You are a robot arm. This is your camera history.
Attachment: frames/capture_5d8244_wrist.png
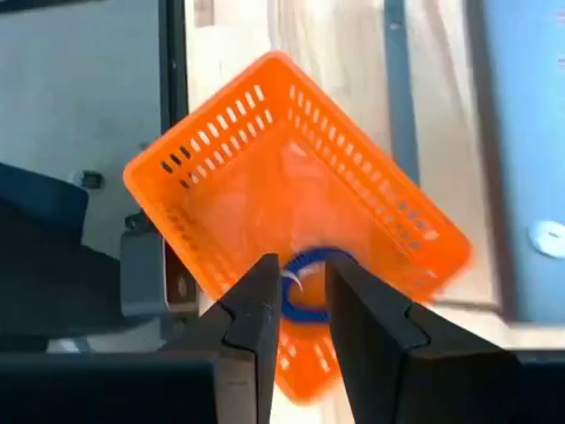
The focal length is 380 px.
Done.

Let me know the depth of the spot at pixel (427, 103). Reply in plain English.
Looks like 25.6 centimeters.
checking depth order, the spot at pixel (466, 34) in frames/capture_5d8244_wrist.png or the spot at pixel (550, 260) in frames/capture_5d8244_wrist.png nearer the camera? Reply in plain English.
Should be the spot at pixel (550, 260) in frames/capture_5d8244_wrist.png.
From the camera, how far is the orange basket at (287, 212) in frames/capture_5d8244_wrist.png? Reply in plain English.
It's roughly 24.4 centimeters from the lens.
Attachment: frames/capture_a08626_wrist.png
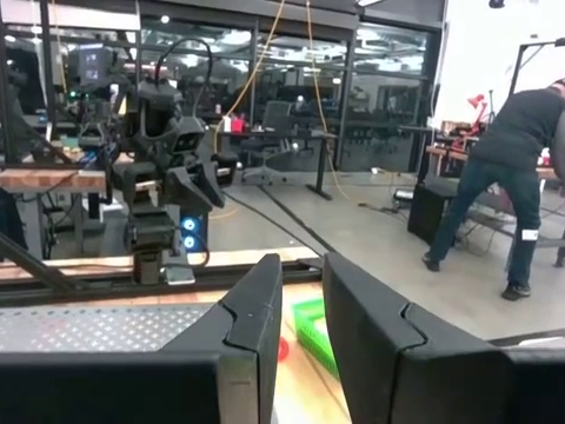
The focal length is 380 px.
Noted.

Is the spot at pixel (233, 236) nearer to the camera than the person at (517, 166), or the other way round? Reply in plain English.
Closer: the person at (517, 166)
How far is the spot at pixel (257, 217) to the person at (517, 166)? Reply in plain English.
Estimated: 224.3 centimeters.
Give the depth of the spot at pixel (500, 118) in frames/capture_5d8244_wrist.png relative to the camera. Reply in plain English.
I'd say 25.0 centimeters.
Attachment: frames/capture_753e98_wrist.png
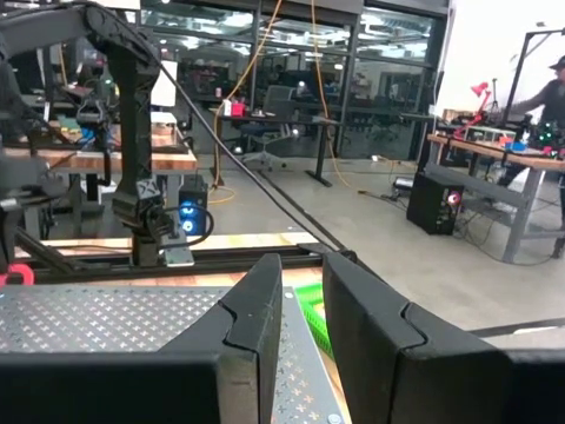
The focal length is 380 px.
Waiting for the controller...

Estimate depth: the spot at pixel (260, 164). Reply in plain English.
523.4 centimeters or so.
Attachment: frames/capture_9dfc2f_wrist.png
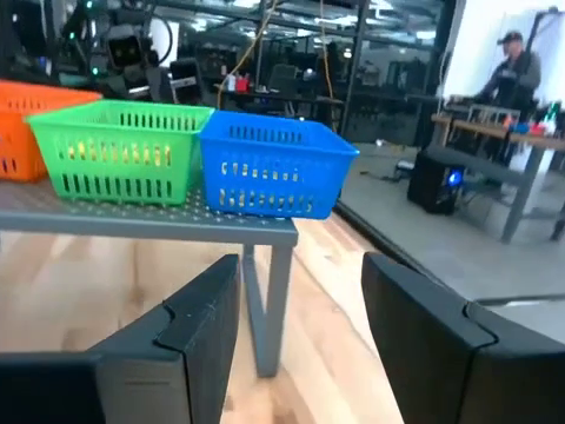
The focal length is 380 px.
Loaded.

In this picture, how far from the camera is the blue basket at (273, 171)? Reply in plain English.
The depth is 26.5 centimeters.
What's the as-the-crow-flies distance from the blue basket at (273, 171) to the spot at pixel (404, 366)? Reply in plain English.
About 19.6 centimeters.
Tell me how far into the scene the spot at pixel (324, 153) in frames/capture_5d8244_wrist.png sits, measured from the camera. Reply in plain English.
Close to 23.9 centimeters.
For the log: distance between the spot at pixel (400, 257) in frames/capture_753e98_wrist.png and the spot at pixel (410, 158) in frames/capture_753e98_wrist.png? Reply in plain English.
About 290.1 centimeters apart.
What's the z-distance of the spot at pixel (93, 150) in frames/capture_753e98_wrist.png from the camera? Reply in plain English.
157.4 centimeters.
